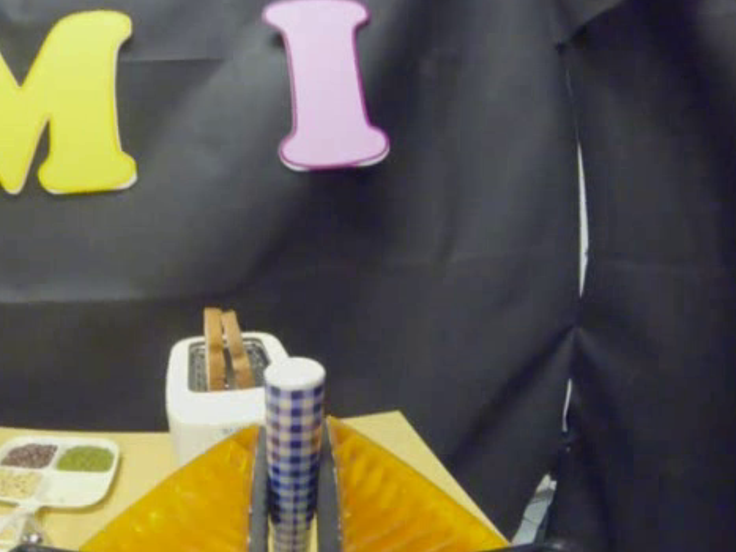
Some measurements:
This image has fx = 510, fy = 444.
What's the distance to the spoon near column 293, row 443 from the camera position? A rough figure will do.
around 11 cm
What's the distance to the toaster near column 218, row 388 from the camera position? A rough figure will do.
around 41 cm
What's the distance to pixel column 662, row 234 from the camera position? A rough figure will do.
around 65 cm
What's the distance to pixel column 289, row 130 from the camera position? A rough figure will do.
around 69 cm
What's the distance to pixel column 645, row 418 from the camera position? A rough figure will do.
around 69 cm
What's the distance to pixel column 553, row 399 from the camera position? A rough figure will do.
around 89 cm
